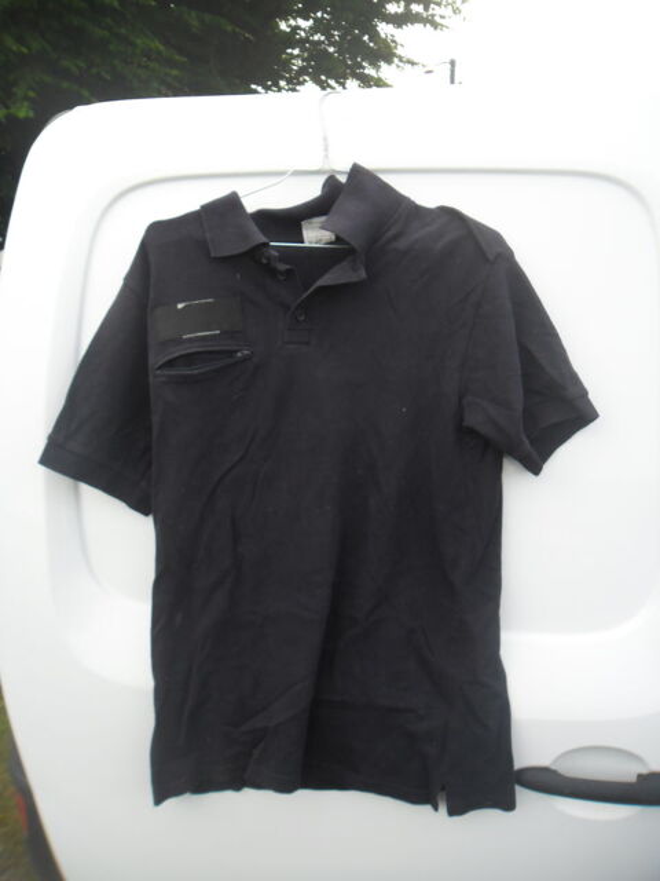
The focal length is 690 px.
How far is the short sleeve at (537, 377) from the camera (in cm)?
84.0
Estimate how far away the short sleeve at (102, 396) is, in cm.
86.0
